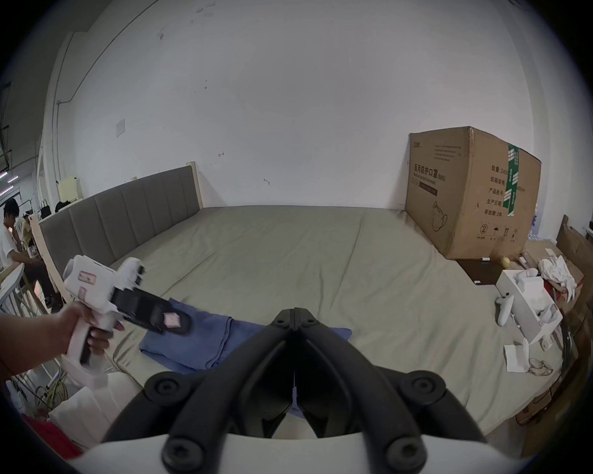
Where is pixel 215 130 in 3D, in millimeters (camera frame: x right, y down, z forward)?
(-571, -752, 1086)

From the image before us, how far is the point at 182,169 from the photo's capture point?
1.09m

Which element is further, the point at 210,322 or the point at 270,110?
the point at 270,110

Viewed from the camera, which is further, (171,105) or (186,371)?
(171,105)

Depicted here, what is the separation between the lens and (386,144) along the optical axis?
0.94m

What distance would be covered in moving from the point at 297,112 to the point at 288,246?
2.720 ft

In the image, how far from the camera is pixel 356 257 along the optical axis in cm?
61.5

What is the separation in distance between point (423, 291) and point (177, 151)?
1.76 metres

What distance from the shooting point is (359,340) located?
0.34 meters

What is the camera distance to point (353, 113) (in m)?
0.90

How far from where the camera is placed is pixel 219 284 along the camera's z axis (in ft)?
1.68

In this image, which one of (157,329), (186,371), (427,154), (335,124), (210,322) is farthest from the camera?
(335,124)

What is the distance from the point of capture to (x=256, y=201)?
4.178 feet

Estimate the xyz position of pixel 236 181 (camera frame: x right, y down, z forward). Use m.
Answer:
(-0.426, -0.397, 1.233)

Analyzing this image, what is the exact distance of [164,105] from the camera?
3.360 ft

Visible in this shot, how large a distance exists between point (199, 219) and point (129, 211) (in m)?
0.46

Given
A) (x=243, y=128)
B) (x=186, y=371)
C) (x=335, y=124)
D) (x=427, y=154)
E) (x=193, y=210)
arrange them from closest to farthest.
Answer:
(x=186, y=371) → (x=427, y=154) → (x=335, y=124) → (x=243, y=128) → (x=193, y=210)

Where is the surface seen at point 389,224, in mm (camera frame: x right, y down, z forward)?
(469, -61, 859)

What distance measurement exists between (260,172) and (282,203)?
0.844 ft

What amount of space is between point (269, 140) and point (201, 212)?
703 millimetres

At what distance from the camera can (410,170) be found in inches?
37.53

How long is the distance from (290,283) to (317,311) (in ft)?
0.40

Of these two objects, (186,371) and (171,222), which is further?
(171,222)
